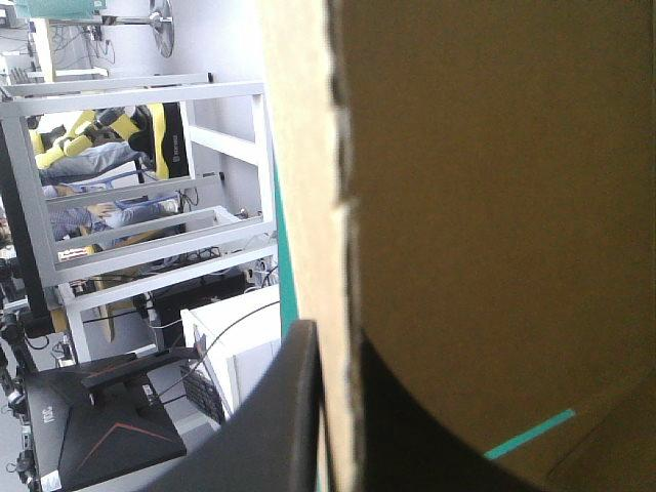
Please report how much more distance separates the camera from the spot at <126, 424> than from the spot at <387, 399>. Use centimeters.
~141 centimetres
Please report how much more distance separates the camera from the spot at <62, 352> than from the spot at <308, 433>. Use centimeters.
~180 centimetres
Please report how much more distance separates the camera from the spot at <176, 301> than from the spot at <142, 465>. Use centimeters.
~90 centimetres
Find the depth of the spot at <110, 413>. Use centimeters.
~153 centimetres
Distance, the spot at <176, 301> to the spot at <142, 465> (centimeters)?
~96 centimetres
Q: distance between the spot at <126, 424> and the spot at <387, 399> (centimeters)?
~163 centimetres
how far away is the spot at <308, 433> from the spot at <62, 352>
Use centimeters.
~209 centimetres
